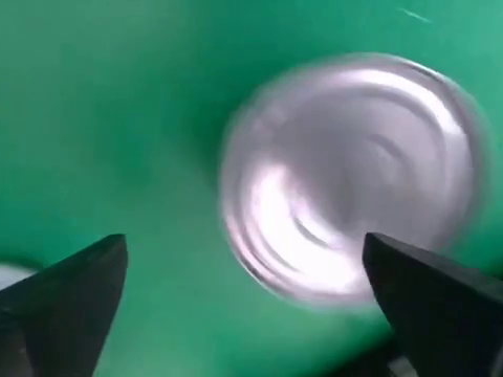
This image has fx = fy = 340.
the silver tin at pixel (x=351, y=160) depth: 14.3 centimetres
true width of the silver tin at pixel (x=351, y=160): 11.6 centimetres
